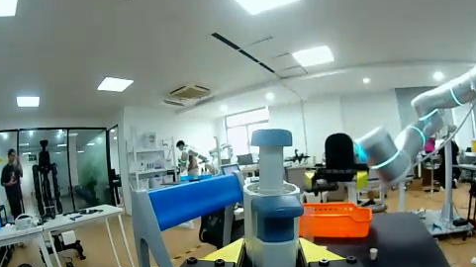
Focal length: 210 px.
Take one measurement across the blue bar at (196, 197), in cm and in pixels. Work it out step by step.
Actual span ≈ 6.6 cm
Endpoints: (191, 182), (202, 215)
Span in the image = √((202 − 191)² + (215 − 182)²) = 35 px
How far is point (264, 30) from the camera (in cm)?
228.8
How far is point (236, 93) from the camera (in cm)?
458.3
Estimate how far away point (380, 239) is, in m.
0.59
